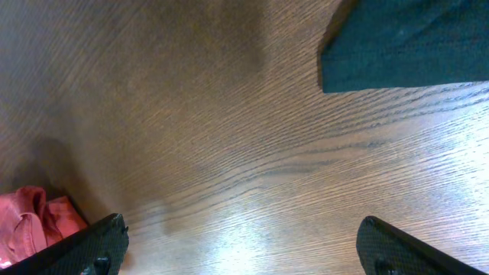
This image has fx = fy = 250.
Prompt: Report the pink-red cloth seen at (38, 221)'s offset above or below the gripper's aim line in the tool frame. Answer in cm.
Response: Go 14.7 centimeters down.

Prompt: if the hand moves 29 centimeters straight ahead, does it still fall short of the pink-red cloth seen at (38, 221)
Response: No.

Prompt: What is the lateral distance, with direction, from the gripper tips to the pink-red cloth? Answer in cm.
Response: Around 24.9 centimeters to the left.

